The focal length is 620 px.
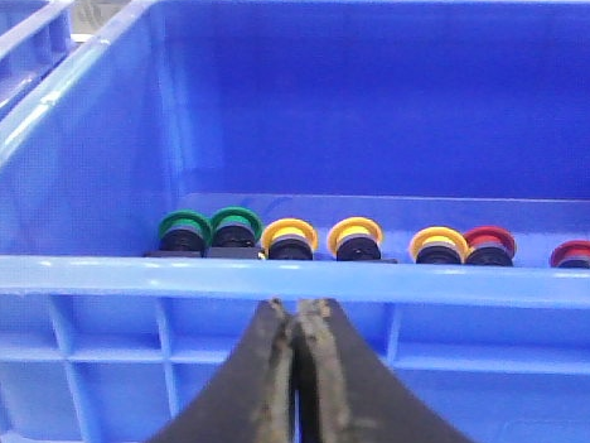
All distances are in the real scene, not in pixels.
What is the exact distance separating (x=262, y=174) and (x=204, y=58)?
10.3cm

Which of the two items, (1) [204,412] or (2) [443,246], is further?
(2) [443,246]

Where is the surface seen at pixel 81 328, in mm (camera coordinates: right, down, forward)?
(-62, 31, 180)

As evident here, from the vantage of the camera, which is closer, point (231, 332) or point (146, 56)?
point (231, 332)

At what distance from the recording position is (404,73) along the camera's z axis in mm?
447

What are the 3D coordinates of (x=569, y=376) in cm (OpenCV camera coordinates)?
(8.2, 4.6, 18.8)

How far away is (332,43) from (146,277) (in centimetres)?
31.1

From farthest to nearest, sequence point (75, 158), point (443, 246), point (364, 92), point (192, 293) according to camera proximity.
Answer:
point (364, 92) → point (443, 246) → point (75, 158) → point (192, 293)

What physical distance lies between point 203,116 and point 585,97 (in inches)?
11.15

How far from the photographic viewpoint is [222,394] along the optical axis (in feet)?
0.271

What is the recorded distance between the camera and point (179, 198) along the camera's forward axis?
0.490 metres

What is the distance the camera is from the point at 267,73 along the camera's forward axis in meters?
0.450

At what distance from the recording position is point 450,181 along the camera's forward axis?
1.622 feet

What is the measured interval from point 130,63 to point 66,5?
8.2 cm

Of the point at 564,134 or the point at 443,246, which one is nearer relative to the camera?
the point at 443,246

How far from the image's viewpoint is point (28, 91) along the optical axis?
0.348 meters

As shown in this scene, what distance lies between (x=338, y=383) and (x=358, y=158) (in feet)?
1.342

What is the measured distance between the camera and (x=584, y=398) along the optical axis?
0.633 feet

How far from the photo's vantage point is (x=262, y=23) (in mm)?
430

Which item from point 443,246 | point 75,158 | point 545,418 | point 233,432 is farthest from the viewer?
point 443,246

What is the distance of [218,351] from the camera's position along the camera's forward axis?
182mm

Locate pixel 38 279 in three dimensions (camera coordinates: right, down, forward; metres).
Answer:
(-0.069, 0.015, 0.167)

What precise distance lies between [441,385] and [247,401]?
0.409ft
